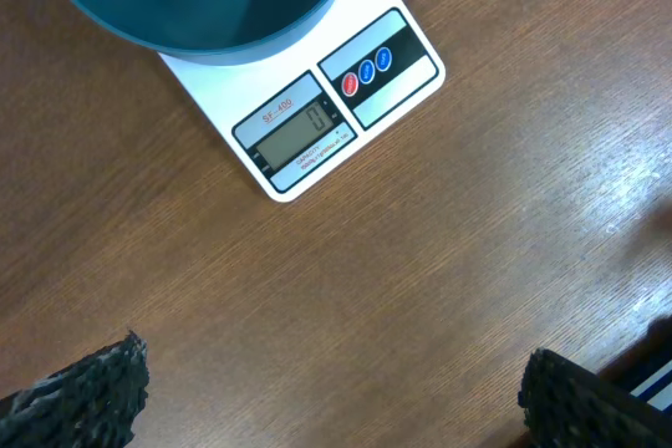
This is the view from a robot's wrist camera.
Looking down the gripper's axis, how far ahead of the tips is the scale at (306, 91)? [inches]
8.4 in
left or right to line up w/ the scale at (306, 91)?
left
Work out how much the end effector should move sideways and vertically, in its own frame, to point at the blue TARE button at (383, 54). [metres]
0.029 m right; 0.055 m up
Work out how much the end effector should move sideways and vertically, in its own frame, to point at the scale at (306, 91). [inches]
0.9 in left; 1.3 in up
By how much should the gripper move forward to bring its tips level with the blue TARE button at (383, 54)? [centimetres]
22.9 cm
